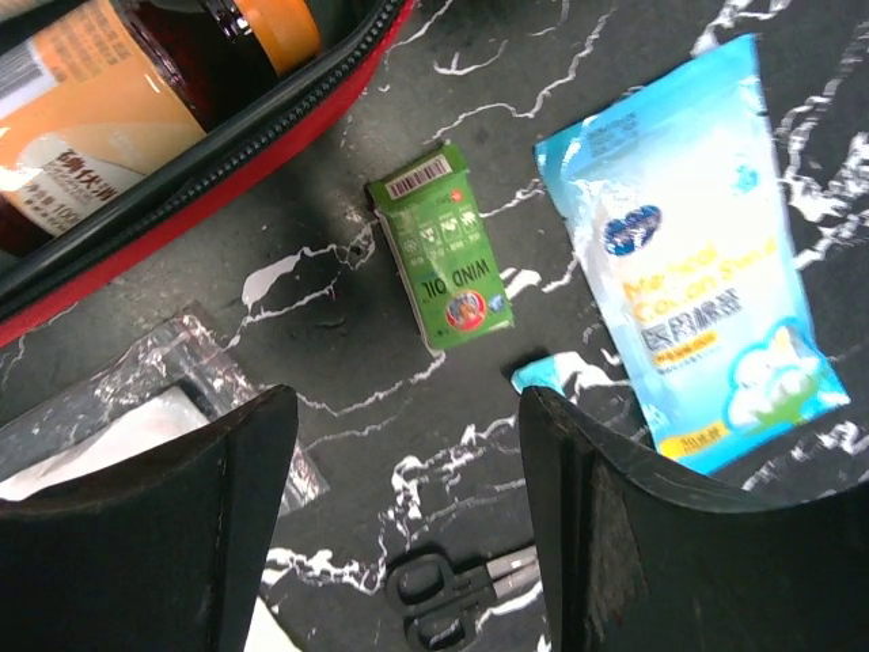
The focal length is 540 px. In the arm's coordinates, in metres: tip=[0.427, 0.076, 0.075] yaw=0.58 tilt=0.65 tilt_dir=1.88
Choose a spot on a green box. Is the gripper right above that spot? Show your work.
Green box: at (441, 268)
Spot straight below the gripper: (377, 332)
Offset right in the picture ≈ 0.019 m
Offset up in the picture ≈ 0.028 m
Picture right, in the arm's axes = (cos(yaw), sin(yaw)) = (cos(0.58), sin(0.58)) = (0.836, 0.548)
Picture up, in the arm's axes = (-sin(yaw), cos(yaw)) = (-0.548, 0.836)
Move = offset right × picture right + offset up × picture up = 0.019 × (0.836, 0.548) + 0.028 × (-0.548, 0.836) = (0.001, 0.034) m
Goal = tip + move = (0.427, 0.076) + (0.001, 0.034) = (0.428, 0.110) m
Distance to move = √(0.001² + 0.034²) = 0.034 m
Lined up (within 0.02 m)? 0.034 ≥ 0.02, so no
